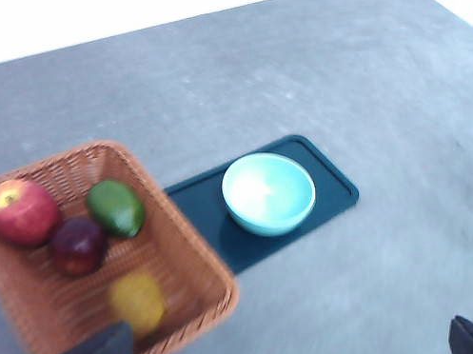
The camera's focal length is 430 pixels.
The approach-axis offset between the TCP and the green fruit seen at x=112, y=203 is 37.5 cm.
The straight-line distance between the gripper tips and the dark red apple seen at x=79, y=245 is 40.9 cm.
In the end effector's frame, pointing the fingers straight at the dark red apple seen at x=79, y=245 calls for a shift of 22.8 cm to the left and 10.9 cm down.
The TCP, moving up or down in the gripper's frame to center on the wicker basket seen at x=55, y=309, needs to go 17.8 cm down.
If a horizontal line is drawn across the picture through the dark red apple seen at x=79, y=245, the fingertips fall below it.
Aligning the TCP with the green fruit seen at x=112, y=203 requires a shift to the left.
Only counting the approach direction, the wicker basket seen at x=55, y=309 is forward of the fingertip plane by 30.6 cm.
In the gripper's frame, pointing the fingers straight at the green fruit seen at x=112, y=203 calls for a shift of 20.9 cm to the left and 7.9 cm down.
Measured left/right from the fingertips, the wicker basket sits 25.8 cm to the left.
